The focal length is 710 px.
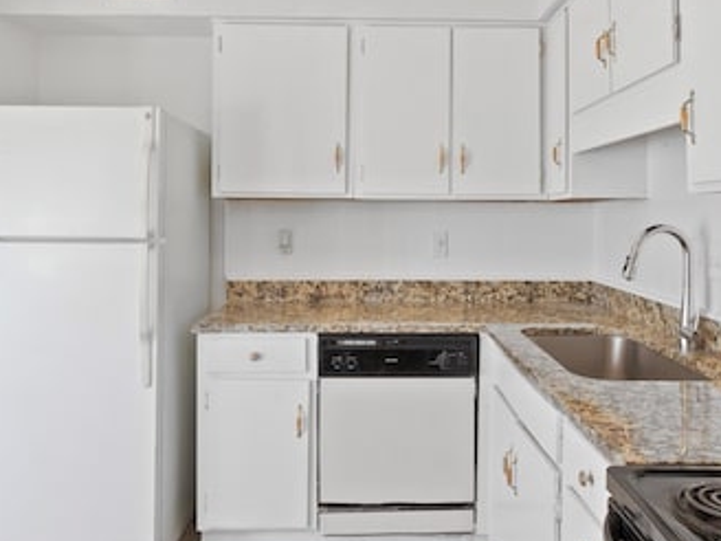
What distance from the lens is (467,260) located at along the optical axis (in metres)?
3.41

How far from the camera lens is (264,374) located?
2768 mm

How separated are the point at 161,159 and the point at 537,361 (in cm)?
147

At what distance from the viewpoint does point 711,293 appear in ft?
7.32

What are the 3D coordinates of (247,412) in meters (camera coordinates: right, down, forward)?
(-0.44, 0.54, 2.77)

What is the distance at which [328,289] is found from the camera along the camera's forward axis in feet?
11.1

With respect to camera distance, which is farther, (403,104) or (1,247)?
(403,104)

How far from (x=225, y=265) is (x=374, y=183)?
2.78 feet

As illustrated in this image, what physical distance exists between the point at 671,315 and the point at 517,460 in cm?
81

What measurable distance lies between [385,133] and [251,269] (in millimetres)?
924

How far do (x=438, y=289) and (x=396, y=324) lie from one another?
2.16ft

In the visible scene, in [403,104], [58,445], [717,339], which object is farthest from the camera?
[403,104]

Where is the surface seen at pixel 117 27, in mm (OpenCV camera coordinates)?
(-1111, -1112, 3174)

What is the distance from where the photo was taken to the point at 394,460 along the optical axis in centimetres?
281

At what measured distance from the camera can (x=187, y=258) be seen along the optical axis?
2930 mm

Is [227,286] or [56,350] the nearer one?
[56,350]

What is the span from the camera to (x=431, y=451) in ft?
9.18

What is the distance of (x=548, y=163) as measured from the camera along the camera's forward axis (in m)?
3.04

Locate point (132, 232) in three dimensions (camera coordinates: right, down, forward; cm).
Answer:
(-79, -14, 246)

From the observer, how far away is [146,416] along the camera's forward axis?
8.38 feet

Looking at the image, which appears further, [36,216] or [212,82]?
[212,82]

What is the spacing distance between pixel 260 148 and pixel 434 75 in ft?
2.66

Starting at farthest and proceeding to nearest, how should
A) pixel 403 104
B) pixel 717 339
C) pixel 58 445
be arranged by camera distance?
pixel 403 104
pixel 58 445
pixel 717 339
